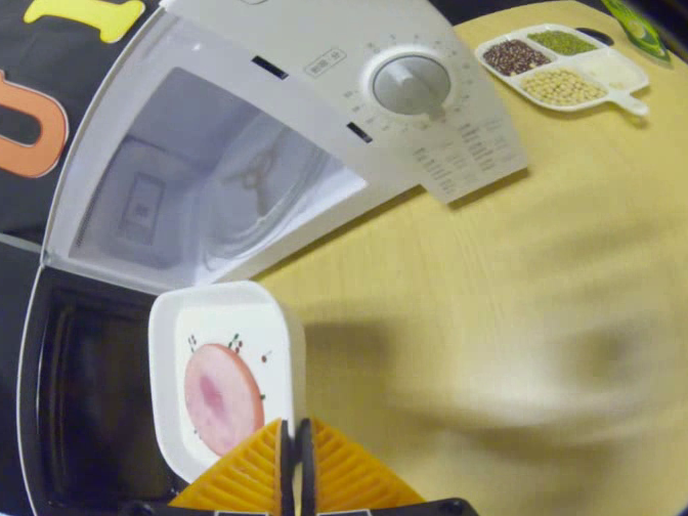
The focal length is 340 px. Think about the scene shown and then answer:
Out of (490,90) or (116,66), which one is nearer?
(116,66)

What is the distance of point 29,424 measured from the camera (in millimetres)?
179

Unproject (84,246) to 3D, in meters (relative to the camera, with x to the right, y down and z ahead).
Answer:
(-0.282, -0.024, 0.280)

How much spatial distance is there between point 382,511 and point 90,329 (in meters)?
0.401

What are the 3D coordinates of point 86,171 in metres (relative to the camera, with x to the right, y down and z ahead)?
(-0.176, -0.078, 0.173)

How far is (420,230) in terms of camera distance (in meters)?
0.287

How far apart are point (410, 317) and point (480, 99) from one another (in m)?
0.192

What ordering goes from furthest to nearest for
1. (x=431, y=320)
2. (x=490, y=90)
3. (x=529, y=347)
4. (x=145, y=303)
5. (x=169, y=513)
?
(x=145, y=303) → (x=431, y=320) → (x=529, y=347) → (x=490, y=90) → (x=169, y=513)

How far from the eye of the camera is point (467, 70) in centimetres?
14.0

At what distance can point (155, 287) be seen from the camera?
40.6 centimetres

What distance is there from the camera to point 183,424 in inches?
7.65

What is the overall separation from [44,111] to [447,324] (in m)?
0.810

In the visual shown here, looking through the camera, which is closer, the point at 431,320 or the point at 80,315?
the point at 431,320

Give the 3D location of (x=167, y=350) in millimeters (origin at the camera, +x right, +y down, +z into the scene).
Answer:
(-130, 77, 209)

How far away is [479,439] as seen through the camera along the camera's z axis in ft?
0.608

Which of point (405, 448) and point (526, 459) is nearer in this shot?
point (526, 459)

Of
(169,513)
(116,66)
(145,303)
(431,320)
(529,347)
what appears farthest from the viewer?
(145,303)

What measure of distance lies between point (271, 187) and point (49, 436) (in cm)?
42.8

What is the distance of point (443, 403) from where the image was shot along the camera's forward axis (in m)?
0.215

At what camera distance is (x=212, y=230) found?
0.424 metres

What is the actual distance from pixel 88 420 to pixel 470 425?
0.410 m

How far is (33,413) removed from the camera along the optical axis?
0.190m

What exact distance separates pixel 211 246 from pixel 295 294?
0.500ft
